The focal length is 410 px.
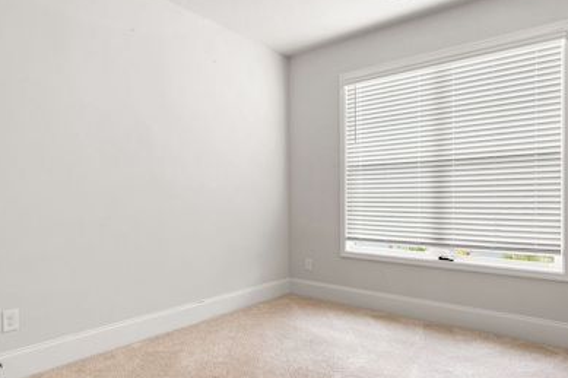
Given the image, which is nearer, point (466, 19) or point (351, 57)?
point (466, 19)

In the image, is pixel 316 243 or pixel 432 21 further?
pixel 316 243

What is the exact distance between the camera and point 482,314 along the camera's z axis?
318 cm

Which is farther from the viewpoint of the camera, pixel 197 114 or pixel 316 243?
pixel 316 243

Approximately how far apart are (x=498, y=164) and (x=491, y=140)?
19cm

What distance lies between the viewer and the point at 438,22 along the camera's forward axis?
3443mm

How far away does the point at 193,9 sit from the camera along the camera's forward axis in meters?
3.29

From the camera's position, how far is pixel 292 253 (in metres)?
4.35

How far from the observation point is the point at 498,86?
319 centimetres

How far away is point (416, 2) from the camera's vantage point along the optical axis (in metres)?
3.27

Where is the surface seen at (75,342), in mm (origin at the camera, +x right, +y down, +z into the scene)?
(-1318, 966, 2464)

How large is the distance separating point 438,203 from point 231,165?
5.99 ft

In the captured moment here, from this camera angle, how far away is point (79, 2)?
256cm

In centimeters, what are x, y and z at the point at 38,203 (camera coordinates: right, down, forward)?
(-146, 9, 233)

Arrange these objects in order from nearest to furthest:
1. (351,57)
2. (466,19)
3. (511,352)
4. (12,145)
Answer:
(12,145) → (511,352) → (466,19) → (351,57)

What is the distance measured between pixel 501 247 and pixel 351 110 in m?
1.77

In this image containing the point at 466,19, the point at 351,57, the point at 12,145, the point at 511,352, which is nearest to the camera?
the point at 12,145

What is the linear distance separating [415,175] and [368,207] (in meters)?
0.52

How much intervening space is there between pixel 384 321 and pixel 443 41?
2.35 metres

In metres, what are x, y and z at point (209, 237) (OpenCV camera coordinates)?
(-0.65, 0.42, 3.45)

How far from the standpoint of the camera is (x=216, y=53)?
3.56m

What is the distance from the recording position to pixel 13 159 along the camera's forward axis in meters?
2.23

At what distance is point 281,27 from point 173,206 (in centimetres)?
186
